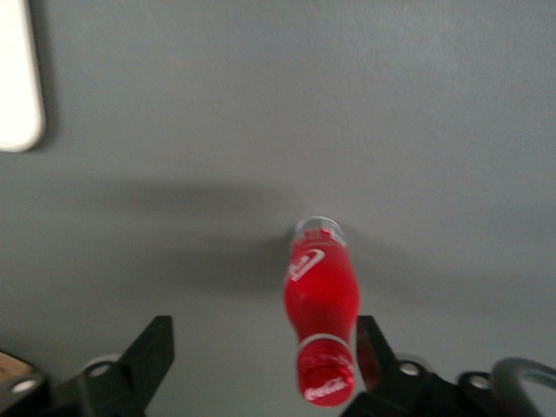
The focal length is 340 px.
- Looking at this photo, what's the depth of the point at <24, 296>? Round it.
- About 14 in
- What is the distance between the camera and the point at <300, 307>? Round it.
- About 8 in
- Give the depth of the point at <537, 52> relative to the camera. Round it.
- About 11 in
